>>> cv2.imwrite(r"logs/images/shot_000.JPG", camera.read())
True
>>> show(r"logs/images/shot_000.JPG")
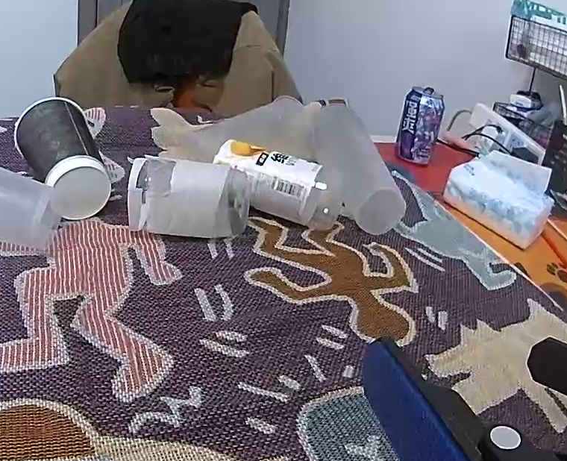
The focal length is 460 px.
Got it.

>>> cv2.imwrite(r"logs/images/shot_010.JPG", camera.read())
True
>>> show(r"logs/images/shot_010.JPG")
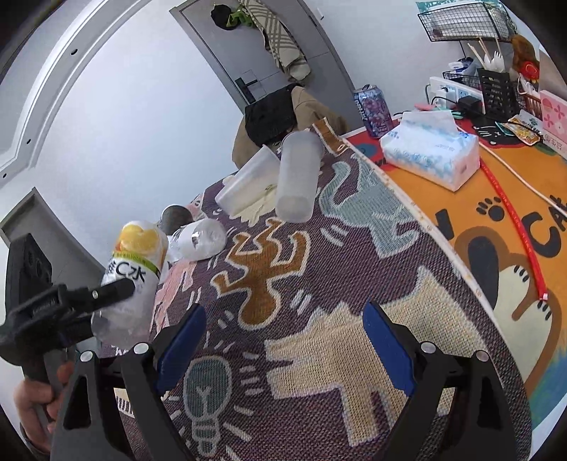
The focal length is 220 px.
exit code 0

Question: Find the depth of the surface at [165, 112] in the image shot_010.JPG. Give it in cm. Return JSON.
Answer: {"value_cm": 134.7}

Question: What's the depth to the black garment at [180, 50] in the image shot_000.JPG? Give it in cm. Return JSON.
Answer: {"value_cm": 101.2}

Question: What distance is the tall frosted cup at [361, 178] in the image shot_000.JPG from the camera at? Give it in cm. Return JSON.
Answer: {"value_cm": 49.5}

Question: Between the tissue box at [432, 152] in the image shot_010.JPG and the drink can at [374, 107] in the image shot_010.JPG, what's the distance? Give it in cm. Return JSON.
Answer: {"value_cm": 21.0}

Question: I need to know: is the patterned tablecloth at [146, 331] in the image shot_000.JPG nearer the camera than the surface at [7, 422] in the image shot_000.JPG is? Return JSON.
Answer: {"value": false}

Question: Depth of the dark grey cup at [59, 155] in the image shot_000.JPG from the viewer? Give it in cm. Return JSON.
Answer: {"value_cm": 38.5}

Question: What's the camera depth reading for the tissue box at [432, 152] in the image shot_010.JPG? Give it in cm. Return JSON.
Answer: {"value_cm": 21.0}

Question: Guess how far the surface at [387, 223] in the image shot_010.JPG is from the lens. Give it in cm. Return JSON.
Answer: {"value_cm": 23.3}

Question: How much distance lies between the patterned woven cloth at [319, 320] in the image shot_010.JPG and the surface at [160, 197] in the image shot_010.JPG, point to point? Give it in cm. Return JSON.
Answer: {"value_cm": 208.1}

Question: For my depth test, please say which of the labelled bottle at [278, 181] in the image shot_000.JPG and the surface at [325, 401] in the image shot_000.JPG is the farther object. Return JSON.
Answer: {"value": "labelled bottle at [278, 181] in the image shot_000.JPG"}

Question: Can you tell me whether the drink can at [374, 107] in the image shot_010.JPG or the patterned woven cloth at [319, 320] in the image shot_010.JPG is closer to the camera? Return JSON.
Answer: {"value": "patterned woven cloth"}

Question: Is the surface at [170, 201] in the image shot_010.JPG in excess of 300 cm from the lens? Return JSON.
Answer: {"value": false}

